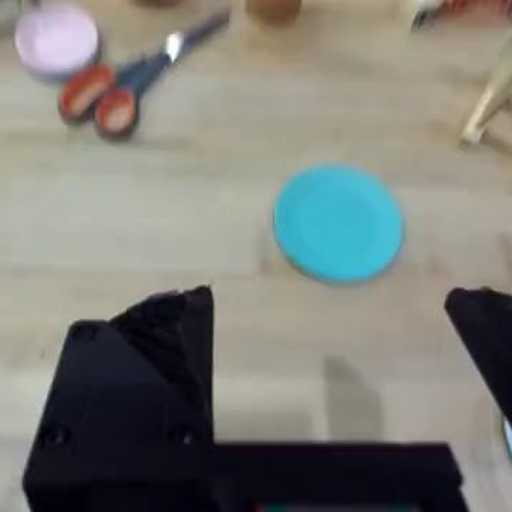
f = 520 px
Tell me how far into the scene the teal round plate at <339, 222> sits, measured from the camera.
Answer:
46.6cm
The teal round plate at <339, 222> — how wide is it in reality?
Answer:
11.4cm
